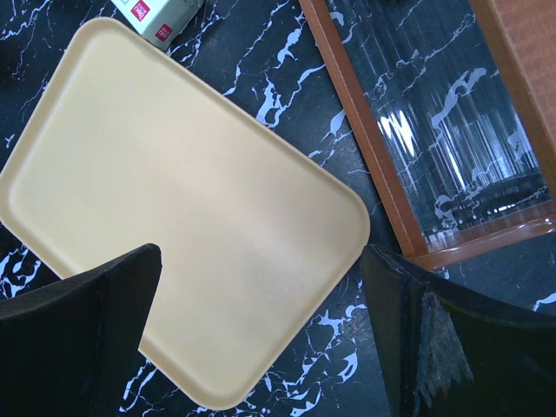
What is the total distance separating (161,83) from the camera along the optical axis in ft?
0.956

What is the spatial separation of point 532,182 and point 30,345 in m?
0.284

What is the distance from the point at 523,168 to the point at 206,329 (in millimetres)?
274

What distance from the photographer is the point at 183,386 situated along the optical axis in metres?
0.292

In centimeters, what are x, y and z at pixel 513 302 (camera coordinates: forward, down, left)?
(24.1, 6.5, -16.8)

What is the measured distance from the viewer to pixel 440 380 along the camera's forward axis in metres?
0.081

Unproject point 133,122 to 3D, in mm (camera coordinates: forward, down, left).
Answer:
(299, -79, 128)

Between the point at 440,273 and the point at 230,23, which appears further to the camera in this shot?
the point at 230,23

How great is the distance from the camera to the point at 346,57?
9.60 inches

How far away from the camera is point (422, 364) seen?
3.55 inches

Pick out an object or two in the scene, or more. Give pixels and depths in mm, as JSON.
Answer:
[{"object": "yellow tray", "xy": [191, 200], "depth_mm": 290}]

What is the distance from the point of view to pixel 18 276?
0.341 m

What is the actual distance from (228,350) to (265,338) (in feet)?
0.118

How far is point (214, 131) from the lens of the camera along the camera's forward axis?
283 millimetres

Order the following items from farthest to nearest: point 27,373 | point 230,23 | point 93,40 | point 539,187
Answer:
point 93,40, point 230,23, point 539,187, point 27,373

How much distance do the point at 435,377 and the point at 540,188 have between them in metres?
0.214

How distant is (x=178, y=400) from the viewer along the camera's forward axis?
12.08 inches

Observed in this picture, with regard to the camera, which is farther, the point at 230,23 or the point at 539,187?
the point at 230,23
